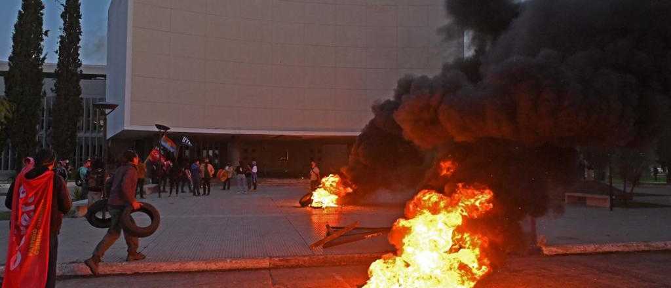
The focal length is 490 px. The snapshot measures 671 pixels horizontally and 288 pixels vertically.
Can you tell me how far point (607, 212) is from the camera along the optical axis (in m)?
12.8

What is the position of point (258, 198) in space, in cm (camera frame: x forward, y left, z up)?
(1733, 274, -193)

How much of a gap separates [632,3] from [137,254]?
712 cm

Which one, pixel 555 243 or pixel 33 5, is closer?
pixel 555 243

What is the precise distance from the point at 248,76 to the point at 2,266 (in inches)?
987

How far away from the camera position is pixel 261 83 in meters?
30.8

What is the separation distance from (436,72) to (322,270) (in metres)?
23.8

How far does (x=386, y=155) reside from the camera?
11273 millimetres

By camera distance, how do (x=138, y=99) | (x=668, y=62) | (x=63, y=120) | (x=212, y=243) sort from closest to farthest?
(x=668, y=62) → (x=212, y=243) → (x=138, y=99) → (x=63, y=120)

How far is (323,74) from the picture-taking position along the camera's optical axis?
31.5 m

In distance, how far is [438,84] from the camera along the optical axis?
237 inches

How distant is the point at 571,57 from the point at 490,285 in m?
2.80

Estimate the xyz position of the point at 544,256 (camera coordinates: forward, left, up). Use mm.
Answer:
(7289, -3140, -1685)

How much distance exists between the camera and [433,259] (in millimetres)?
4566

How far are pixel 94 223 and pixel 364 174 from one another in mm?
6874

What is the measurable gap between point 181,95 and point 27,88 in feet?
32.5

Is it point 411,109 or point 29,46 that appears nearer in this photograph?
point 411,109

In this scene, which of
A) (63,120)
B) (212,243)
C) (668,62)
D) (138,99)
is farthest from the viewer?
(63,120)

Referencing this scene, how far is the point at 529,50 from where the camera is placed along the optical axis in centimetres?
619

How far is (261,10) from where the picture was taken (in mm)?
30781

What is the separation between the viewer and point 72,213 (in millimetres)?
11203

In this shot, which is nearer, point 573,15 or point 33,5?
point 573,15

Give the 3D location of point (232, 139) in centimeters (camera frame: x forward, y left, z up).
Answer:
(3397, 717, 34)
